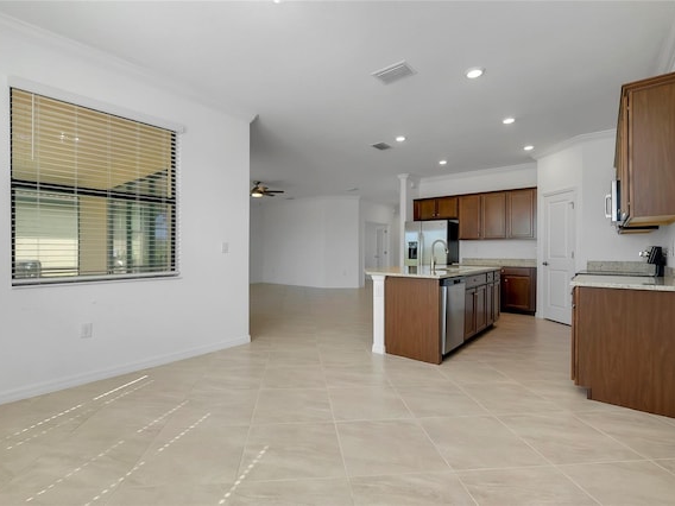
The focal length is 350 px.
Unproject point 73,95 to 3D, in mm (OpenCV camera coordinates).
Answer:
(-2156, -1282, 2770)

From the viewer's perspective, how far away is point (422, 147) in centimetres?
550

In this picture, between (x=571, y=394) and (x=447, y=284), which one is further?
(x=447, y=284)

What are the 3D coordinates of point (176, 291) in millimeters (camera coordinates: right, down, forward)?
(-1627, 390, 3464)

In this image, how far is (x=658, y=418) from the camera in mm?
2411

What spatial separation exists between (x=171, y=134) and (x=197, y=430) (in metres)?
2.76

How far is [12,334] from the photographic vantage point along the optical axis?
2.48 metres

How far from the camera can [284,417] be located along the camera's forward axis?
7.68ft

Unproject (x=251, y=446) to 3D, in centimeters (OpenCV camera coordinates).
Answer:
(-50, 111, 198)

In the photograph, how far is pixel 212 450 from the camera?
1.92m

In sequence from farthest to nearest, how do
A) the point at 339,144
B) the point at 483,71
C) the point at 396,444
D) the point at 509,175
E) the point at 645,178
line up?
the point at 509,175 → the point at 339,144 → the point at 483,71 → the point at 645,178 → the point at 396,444

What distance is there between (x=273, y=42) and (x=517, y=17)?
1760 mm

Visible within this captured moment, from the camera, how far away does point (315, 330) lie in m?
4.93

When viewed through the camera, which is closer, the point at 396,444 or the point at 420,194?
the point at 396,444

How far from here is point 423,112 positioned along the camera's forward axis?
4.13 metres

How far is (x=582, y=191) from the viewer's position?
5.07 metres

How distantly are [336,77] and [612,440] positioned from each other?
3.40 m

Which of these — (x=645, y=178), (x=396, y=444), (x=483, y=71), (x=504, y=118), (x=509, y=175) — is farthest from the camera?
(x=509, y=175)

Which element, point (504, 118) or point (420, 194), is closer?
point (504, 118)

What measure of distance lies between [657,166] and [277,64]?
2.94 m

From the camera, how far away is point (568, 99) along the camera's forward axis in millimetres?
3826

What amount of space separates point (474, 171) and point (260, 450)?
6.58 m

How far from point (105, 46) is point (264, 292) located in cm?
688
